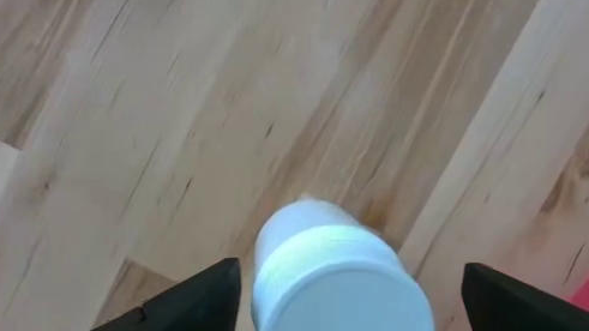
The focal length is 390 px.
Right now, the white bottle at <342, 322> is 4 centimeters from the gripper tips.
